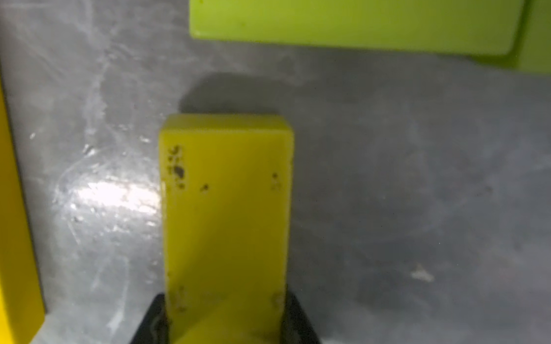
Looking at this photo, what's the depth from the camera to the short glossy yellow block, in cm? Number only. 7.1
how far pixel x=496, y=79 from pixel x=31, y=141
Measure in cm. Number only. 11.6
